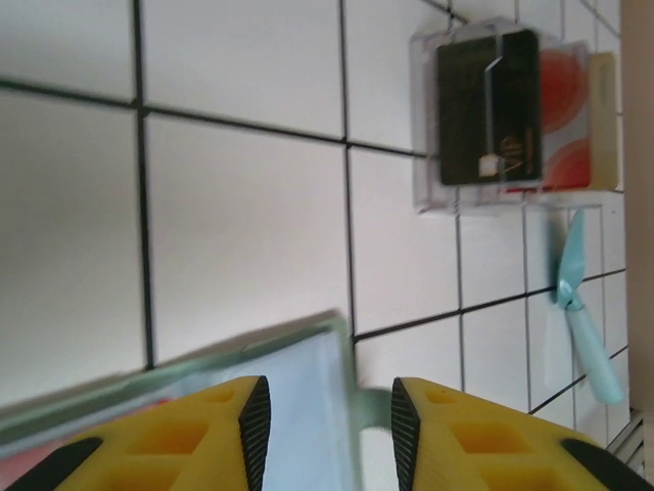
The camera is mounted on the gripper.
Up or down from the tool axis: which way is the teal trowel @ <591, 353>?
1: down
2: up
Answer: 1
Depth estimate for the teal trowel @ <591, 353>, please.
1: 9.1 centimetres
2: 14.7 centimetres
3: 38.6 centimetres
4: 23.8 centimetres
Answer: 3
